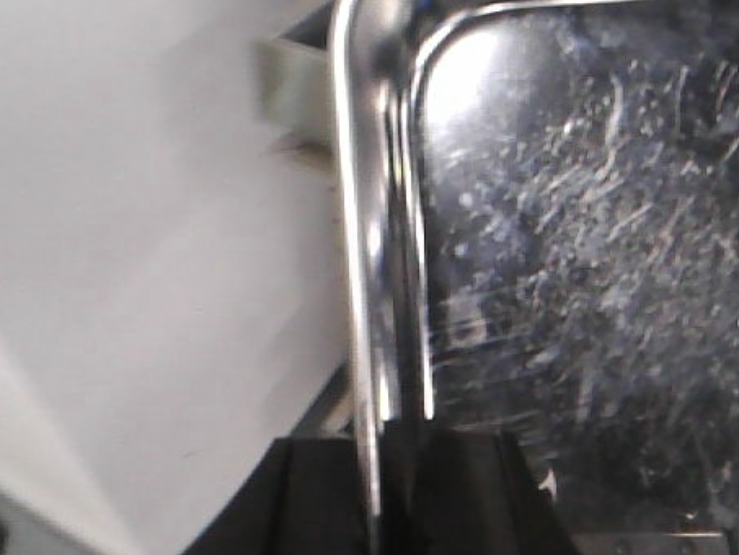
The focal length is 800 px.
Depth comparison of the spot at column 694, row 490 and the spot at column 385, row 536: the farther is the spot at column 694, row 490.
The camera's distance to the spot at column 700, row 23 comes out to 15.4 cm.
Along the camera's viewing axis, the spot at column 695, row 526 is 17.2 cm out.
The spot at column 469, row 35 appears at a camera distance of 15.7 cm.
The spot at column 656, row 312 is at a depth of 16.5 cm.
